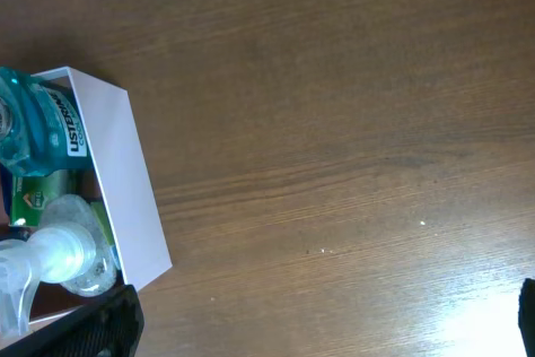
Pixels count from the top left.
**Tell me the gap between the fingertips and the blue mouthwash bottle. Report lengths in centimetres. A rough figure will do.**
26 centimetres

